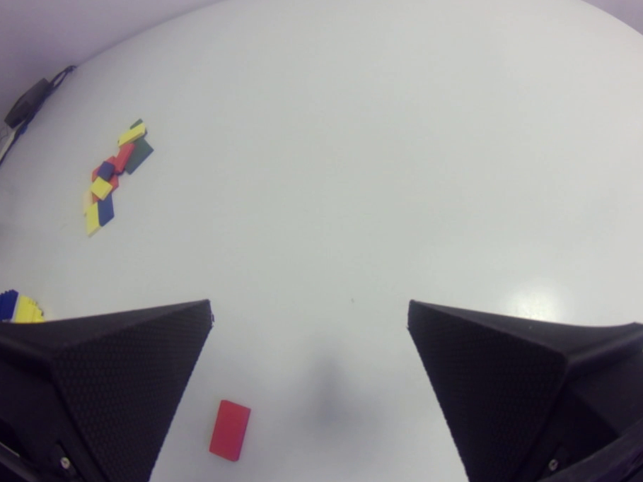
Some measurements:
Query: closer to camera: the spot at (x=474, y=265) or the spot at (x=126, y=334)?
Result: Depth-wise, of the spot at (x=474, y=265) and the spot at (x=126, y=334), the nearer is the spot at (x=126, y=334).
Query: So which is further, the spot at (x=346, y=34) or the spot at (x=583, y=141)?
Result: Ranking the spot at (x=346, y=34) and the spot at (x=583, y=141) by depth, the farther comes out as the spot at (x=346, y=34).
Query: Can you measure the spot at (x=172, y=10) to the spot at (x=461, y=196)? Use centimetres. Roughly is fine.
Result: The distance from the spot at (x=172, y=10) to the spot at (x=461, y=196) is 77 cm.
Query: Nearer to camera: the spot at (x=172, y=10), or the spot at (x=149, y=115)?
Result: Comparing the spot at (x=172, y=10) and the spot at (x=149, y=115), the smaller distance from the camera belongs to the spot at (x=149, y=115).
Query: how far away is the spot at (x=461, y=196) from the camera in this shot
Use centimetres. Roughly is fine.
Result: Looking through the camera, the spot at (x=461, y=196) is about 22 cm away.
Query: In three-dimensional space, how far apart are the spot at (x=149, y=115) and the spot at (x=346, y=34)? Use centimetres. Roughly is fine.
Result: The distance from the spot at (x=149, y=115) to the spot at (x=346, y=34) is 29 cm.
